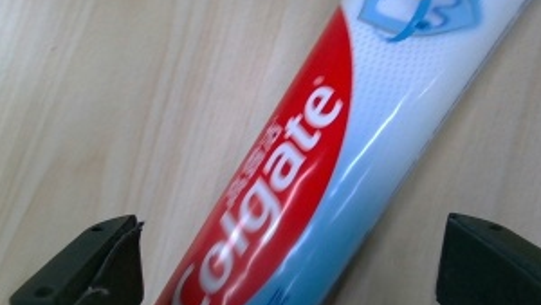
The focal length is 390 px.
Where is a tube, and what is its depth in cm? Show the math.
Position in the image: (404, 44)
Edge pixels: (250, 154), (366, 233)
Size in the image = sqrt((366 - 250)**2 + (233 - 154)**2) = 140 px
Real size ~ 3.8 cm
Distance from the camera = focal length * real size / size in the image = 390 * 3.8 / 140 = 10.6 cm
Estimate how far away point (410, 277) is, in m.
0.13
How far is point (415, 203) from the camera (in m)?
0.13
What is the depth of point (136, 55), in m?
0.15
